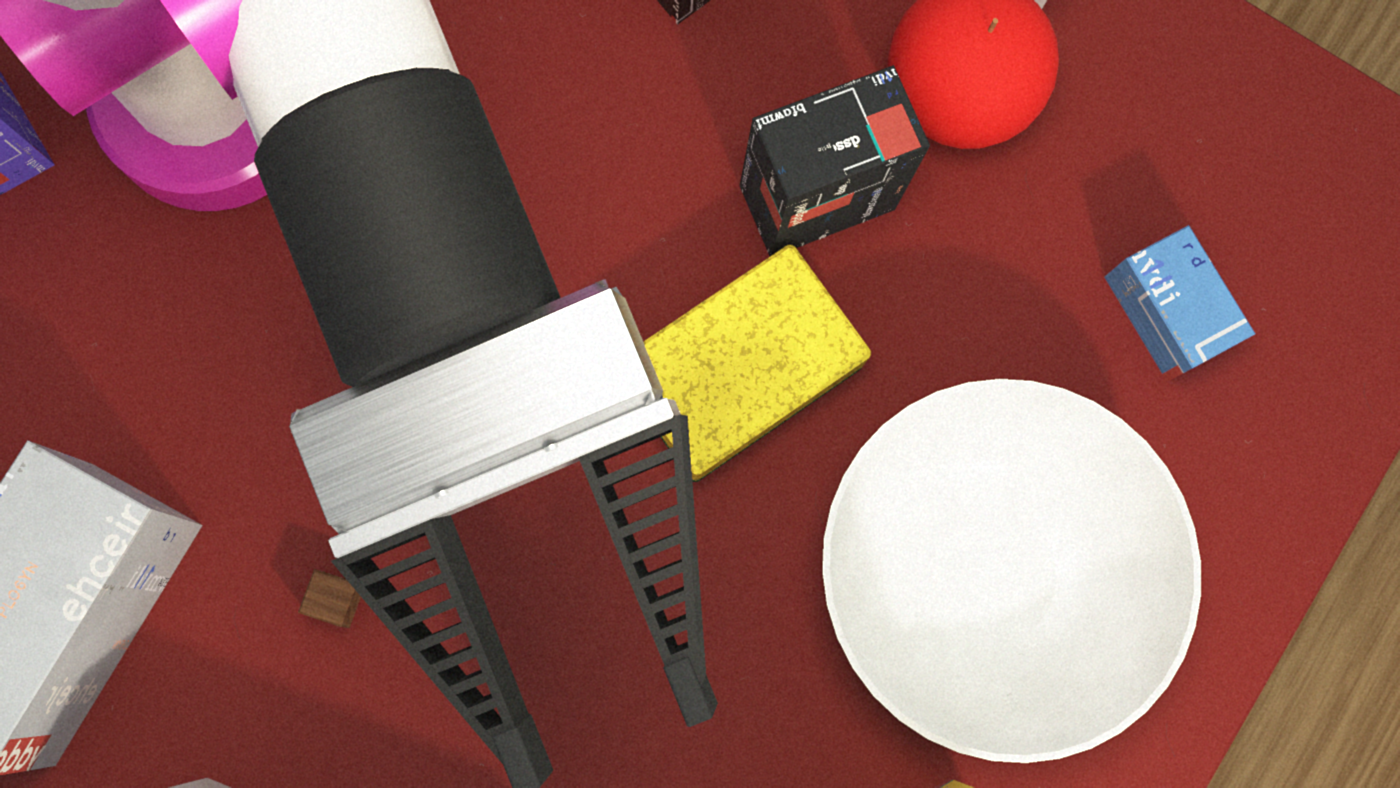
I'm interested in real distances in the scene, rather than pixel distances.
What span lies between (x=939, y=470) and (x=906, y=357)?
0.199 ft

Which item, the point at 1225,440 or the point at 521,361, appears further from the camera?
the point at 1225,440

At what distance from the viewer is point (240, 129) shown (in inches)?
27.31

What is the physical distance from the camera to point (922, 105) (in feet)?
2.270

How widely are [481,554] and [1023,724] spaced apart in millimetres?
265

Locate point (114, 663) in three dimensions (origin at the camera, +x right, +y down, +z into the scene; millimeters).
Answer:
(-273, 125, 675)

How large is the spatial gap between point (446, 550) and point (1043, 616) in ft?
1.226

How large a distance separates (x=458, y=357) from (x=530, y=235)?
4.1 centimetres

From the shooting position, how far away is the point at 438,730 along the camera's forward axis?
68.0cm

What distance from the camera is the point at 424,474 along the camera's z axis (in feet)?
1.338

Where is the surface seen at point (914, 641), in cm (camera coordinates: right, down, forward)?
(10.2, 11.7, 68.8)

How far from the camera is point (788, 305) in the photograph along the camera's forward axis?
2.267 ft

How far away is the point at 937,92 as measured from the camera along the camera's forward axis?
68.2cm

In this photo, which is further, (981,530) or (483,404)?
(981,530)

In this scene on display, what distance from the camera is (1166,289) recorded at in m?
0.695

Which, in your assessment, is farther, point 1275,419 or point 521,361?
point 1275,419

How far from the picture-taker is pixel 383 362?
1.300ft
